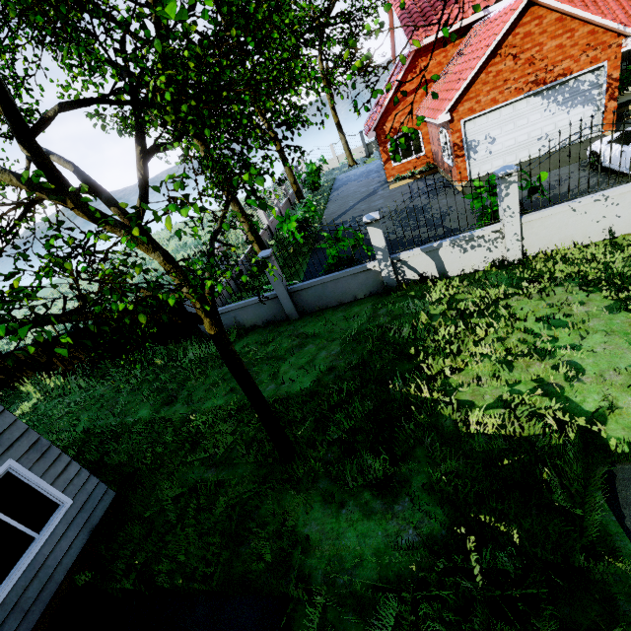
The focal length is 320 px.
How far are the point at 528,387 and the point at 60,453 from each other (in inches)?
332

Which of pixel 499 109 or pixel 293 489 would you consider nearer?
pixel 293 489

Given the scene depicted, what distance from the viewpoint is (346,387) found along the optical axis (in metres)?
6.86

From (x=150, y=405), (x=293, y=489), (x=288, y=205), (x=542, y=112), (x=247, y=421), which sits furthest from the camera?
(x=288, y=205)

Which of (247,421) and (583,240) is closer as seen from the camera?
(247,421)

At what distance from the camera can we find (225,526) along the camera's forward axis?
5.41 meters

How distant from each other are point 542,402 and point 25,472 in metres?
8.58

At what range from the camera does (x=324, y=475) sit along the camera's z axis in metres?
5.38

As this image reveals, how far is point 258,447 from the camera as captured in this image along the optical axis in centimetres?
636

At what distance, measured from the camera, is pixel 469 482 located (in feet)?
14.6

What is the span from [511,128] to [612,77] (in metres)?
3.50

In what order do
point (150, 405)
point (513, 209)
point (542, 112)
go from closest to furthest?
point (513, 209) < point (150, 405) < point (542, 112)

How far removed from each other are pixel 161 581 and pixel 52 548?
2.03m

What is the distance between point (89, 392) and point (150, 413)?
4.44 m

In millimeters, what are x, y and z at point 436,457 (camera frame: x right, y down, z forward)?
(1860, 2194, 4859)

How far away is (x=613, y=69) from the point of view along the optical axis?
11852mm

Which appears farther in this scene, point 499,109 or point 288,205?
point 288,205

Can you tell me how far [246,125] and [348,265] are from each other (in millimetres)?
6243

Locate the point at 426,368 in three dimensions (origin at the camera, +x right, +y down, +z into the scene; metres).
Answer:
(2.27, 1.08, 6.46)

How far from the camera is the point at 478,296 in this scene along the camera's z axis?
765 centimetres

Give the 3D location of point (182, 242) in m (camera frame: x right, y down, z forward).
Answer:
(-12.69, -7.03, 30.20)

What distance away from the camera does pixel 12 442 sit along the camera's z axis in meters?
5.26

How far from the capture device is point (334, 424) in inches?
243
